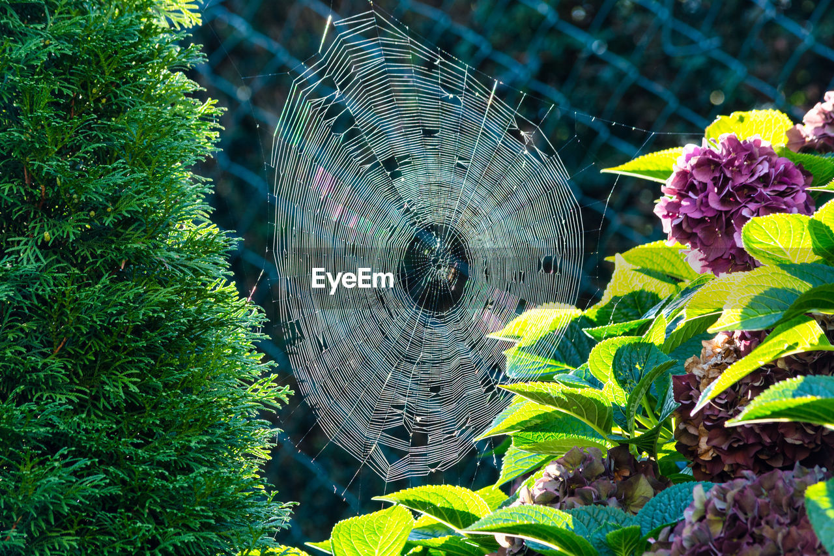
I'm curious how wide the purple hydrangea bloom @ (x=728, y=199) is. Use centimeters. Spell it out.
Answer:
thirteen centimetres
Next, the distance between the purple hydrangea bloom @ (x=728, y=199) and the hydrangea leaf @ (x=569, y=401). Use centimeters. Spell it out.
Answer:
twenty-five centimetres
